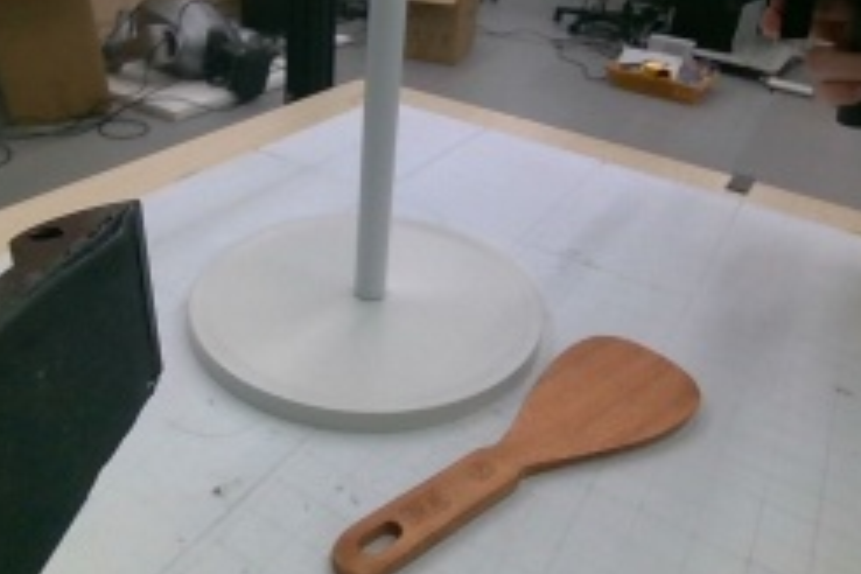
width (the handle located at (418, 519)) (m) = 0.026
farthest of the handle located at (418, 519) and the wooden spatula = wooden spatula
